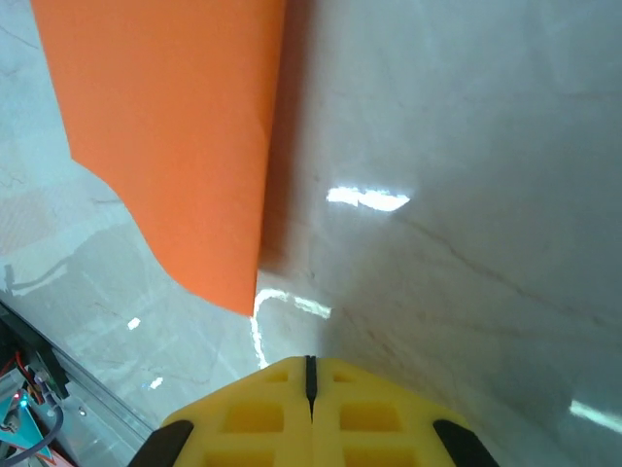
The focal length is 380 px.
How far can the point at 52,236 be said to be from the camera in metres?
0.18

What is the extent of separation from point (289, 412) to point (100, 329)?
0.590 feet

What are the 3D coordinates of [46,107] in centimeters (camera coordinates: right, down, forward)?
(-8.7, -4.3, 12.7)

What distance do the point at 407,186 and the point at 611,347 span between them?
0.04 meters

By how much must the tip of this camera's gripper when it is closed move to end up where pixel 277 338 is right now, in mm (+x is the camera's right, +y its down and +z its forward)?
(-9, -7, 13)

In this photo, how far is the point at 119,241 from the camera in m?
0.14

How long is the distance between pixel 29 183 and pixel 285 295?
14.7cm

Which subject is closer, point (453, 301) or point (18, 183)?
point (453, 301)

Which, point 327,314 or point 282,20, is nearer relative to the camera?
point 282,20

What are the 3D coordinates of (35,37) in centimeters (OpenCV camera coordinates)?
(-7.9, -5.8, 11.1)

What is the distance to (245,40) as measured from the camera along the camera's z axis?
0.06m

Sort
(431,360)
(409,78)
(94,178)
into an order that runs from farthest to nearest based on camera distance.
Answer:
(94,178) → (431,360) → (409,78)

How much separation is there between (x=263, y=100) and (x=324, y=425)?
5.6 centimetres

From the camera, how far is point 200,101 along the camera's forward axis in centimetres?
7.7

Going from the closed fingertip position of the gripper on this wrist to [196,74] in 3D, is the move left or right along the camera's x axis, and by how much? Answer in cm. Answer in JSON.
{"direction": "left", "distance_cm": 2.3}

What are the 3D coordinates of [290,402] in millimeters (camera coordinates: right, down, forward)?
(-3, 31, 70)

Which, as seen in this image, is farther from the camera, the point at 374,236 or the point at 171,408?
the point at 171,408

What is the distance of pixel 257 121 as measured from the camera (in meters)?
0.07

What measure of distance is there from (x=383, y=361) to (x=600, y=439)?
3.8 centimetres

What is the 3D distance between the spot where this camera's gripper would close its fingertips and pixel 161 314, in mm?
79

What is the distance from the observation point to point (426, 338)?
0.243ft

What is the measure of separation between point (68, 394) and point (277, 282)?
0.36m

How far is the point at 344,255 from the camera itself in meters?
0.08

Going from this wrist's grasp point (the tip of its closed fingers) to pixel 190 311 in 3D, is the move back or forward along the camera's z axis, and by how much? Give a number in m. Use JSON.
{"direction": "forward", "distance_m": 0.037}

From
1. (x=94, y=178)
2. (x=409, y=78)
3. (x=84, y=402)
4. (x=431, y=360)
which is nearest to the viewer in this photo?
(x=409, y=78)

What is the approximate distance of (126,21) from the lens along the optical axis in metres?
0.08

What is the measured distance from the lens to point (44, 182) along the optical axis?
0.522 feet
